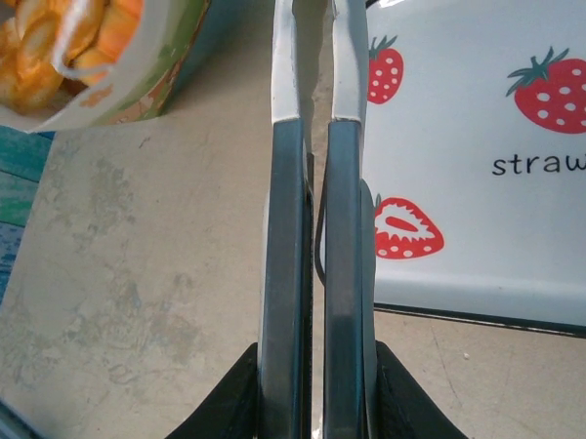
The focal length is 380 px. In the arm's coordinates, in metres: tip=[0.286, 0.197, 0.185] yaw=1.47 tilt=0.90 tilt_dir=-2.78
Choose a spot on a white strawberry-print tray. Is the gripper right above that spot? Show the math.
White strawberry-print tray: at (508, 244)
Going straight down, the gripper lands at: (318, 362)
Offset right in the image ≈ 0.039 m
Offset up in the image ≈ 0.064 m
Image right, in the arm's axes = (cos(yaw), sin(yaw)) = (cos(1.47), sin(1.47)) = (0.101, 0.995)
Image up, in the arm's axes = (-sin(yaw), cos(yaw)) = (-0.995, 0.101)
Move = offset right × image right + offset up × image up = 0.039 × (0.101, 0.995) + 0.064 × (-0.995, 0.101) = (-0.060, 0.045) m
Target = tip + move = (0.286, 0.197) + (-0.060, 0.045) = (0.226, 0.242) m
Length of the move = √((-0.060)² + 0.045²) = 0.075 m
Lined up (within 0.02 m)? 0.075 ≥ 0.02, so no
